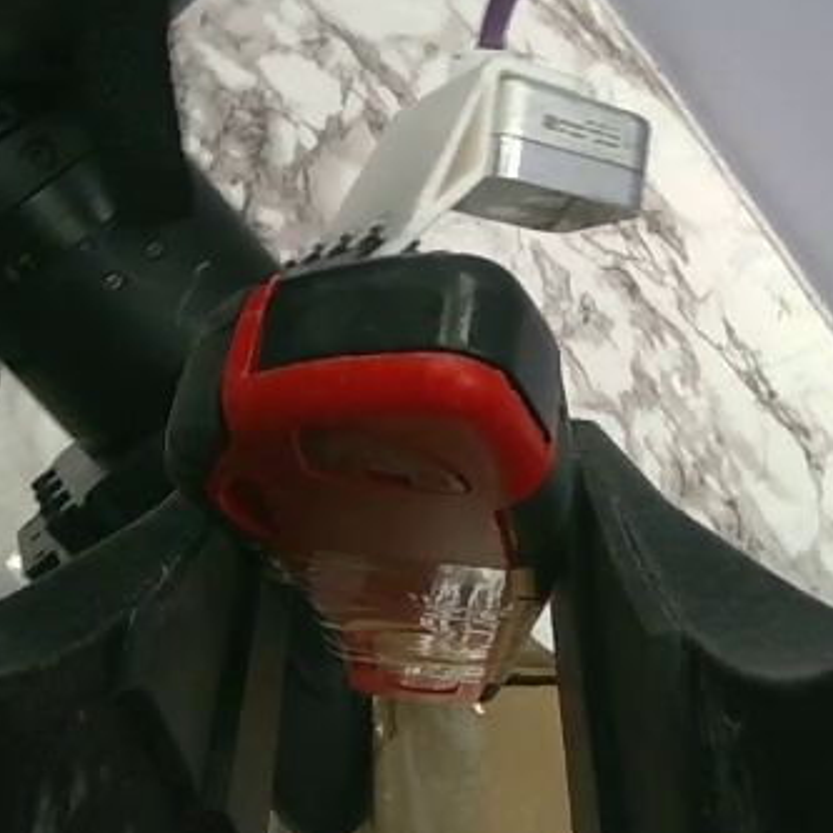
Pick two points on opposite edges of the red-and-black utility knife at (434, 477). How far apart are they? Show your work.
Actual size ~ 3.4 cm
Edges: (204, 498), (568, 466)
Apparent size = sqrt((568 - 204)**2 + (498 - 466)**2) = 365 px
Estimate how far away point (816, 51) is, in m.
0.585
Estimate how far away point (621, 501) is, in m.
0.106
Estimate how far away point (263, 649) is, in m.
0.104
